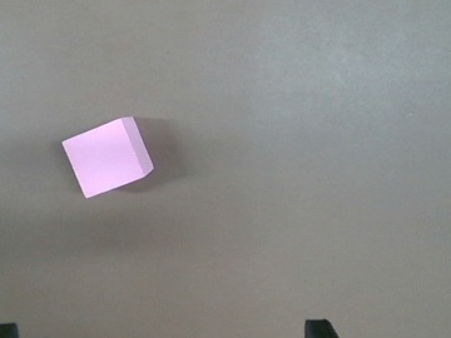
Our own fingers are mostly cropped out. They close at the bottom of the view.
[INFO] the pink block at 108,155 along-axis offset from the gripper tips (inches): 11.5
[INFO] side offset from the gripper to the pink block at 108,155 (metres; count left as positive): +0.068
